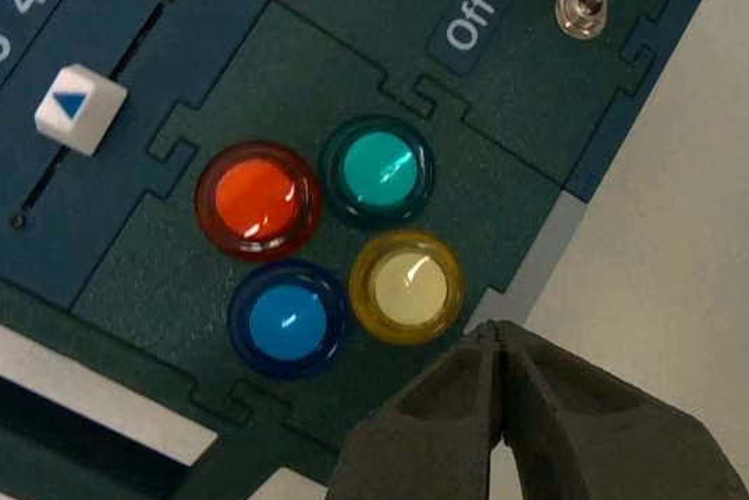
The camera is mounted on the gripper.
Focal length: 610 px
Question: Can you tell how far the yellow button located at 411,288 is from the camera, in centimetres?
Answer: 16.7 cm.

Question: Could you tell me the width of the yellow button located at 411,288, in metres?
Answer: 0.032 m.

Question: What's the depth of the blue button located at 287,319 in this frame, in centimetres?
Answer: 15.9 cm.

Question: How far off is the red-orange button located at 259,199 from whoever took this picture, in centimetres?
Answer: 15.7 cm.

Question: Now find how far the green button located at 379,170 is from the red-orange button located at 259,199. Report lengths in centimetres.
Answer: 3.2 cm.

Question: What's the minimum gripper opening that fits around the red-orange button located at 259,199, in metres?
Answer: 0.033 m.

